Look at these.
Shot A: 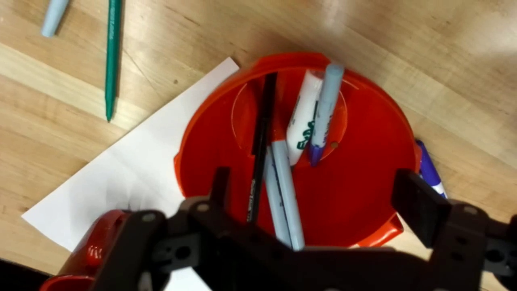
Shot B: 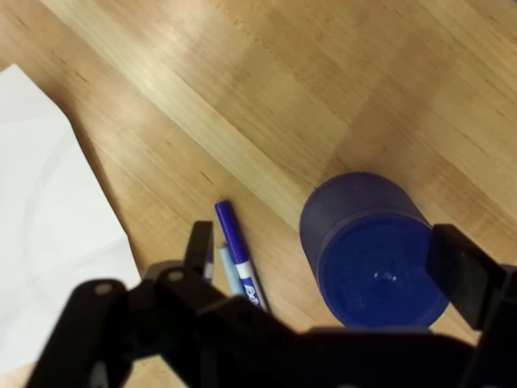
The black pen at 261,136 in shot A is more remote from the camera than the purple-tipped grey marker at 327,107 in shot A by 4.8 centimeters.
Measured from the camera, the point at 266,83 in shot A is 20.4 centimeters away.
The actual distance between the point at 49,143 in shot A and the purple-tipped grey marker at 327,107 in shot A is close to 25.4 centimeters.
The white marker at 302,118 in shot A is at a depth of 18.6 centimeters.
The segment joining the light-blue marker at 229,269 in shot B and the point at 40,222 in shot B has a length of 15.7 centimeters.
